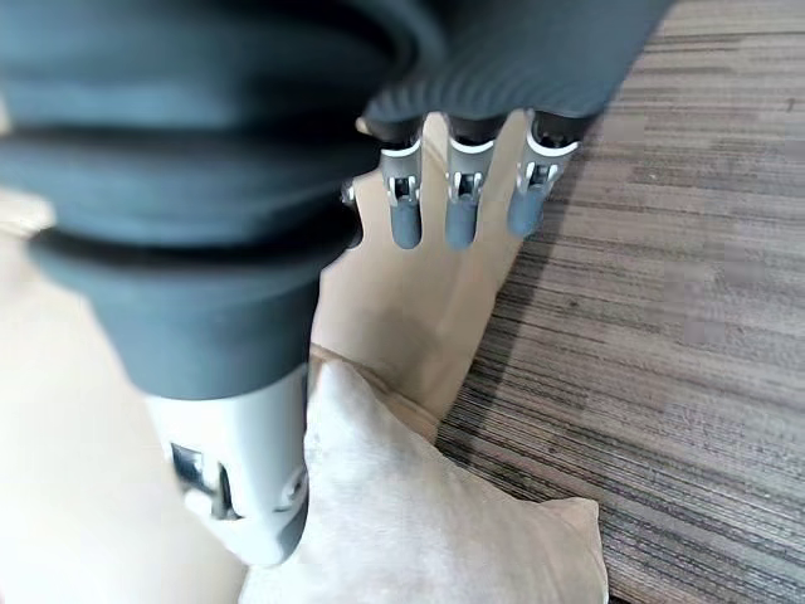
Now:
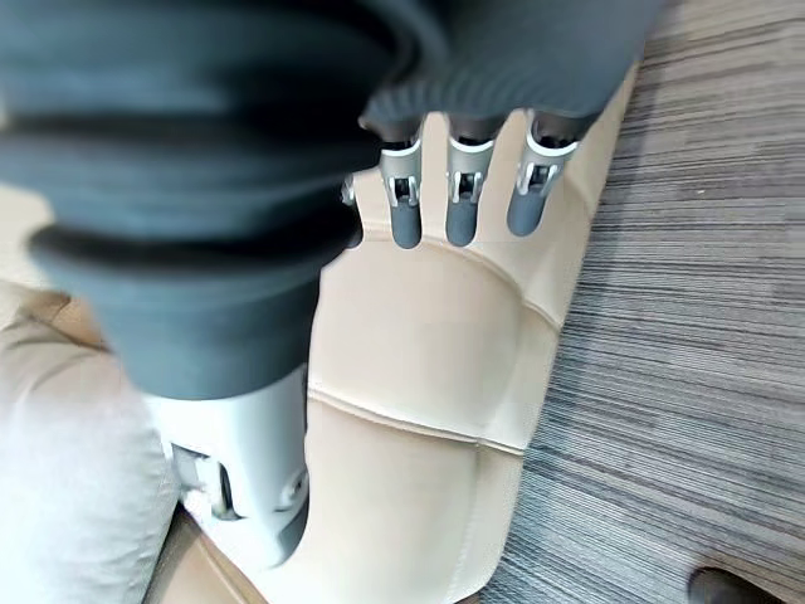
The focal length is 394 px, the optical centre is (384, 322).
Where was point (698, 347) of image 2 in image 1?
[636, 329]
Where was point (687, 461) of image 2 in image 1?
[616, 448]
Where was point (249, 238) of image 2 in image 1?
on the gripper
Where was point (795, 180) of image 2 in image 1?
[743, 177]
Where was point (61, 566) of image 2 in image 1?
out of view
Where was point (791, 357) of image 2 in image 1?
[729, 347]
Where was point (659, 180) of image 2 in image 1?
[614, 160]
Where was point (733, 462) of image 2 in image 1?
[665, 451]
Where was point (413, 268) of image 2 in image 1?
hidden
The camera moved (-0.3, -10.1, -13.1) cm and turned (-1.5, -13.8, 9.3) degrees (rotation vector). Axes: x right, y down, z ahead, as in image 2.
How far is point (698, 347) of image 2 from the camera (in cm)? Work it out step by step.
In image 1: (636, 329)
Lens distortion: small
Corrected for the turn = (636, 329) rotated by (1.5, 13.8, -9.3) degrees = (794, 260)
Parallax in x = 794 - 698 = 96 px
Pixels from centre = 794 - 384 = 410 px
Depth = (focal length * move right - pixels from centre * move ahead) / parallax = (394 * (-0.3) - 410 * (-13.1)) / 96 = (-118.2 - (-5371)) / 96 = 5252.8 / 96 = 54.7 cm
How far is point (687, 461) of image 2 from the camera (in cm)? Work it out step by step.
In image 1: (616, 448)
Lens distortion: small
Corrected for the turn = (616, 448) rotated by (1.5, 13.8, -9.3) degrees = (787, 406)
Parallax in x = 787 - 687 = 100 px
Pixels from centre = 787 - 384 = 403 px
Depth = (focal length * move right - pixels from centre * move ahead) / parallax = (394 * (-0.3) - 403 * (-13.1)) / 100 = (-118.2 - (-5279.3)) / 100 = 5161.1 / 100 = 51.6 cm
